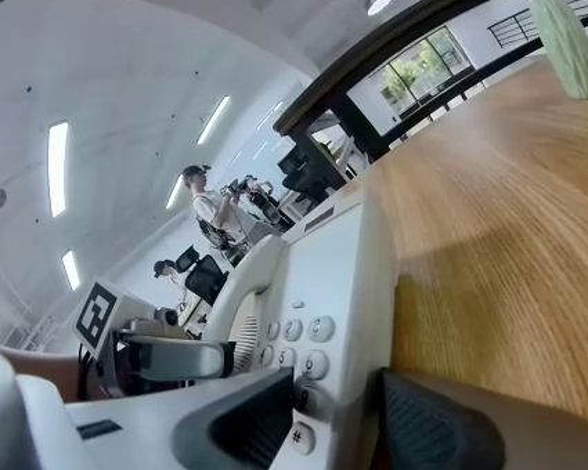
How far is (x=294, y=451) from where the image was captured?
72 millimetres

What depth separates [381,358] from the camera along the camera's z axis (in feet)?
0.280

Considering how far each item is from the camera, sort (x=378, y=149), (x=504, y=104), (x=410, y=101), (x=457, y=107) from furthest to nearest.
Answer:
(x=410, y=101) → (x=378, y=149) → (x=457, y=107) → (x=504, y=104)

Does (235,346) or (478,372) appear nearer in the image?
(478,372)

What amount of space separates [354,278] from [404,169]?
0.954 feet

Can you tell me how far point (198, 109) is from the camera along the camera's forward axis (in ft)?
13.935

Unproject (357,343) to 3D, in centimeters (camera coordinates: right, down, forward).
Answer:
(2.8, 5.0, 8.5)

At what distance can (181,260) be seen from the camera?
208.7cm

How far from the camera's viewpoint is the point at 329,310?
10.1 centimetres

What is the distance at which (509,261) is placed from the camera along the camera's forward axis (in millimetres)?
81

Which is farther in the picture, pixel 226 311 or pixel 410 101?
pixel 410 101

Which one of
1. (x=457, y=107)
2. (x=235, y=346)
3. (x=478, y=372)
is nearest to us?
(x=478, y=372)

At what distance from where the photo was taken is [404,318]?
0.118m

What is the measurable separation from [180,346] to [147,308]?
0.110m

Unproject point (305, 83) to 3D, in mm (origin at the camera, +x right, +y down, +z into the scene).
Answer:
(120, -3250, 4088)

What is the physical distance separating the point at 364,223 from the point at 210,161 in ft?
19.563

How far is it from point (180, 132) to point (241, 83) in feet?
5.439

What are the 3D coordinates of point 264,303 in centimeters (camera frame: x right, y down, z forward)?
(-2.3, 5.1, 15.3)

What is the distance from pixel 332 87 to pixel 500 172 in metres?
0.494

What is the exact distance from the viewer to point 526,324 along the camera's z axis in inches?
2.14

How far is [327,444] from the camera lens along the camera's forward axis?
63 mm

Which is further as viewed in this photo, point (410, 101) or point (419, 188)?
point (410, 101)

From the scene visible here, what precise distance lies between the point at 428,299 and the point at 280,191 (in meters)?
5.152
